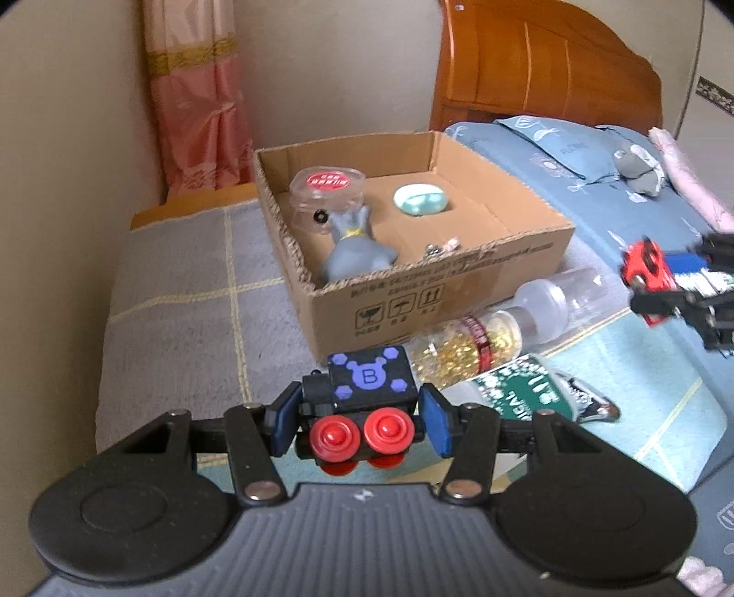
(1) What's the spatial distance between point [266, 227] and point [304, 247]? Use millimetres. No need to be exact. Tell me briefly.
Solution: The estimated distance from point [304, 247] to point [266, 227] is 72 millimeters.
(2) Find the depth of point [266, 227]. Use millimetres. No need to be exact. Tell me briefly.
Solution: From the lens, point [266, 227] is about 352 millimeters away.
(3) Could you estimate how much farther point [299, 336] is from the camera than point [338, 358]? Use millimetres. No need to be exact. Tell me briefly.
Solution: The depth of point [299, 336] exceeds that of point [338, 358] by 122 millimeters.
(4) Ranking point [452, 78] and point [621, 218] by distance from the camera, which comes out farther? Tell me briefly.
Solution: As for point [452, 78] and point [621, 218], the farther away is point [452, 78].
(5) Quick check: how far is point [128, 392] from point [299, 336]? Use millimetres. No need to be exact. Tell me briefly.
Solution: The distance of point [128, 392] from point [299, 336] is about 145 millimeters.
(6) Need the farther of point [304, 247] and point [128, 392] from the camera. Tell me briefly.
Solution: Of the pair point [304, 247] and point [128, 392], the one farther out is point [304, 247].
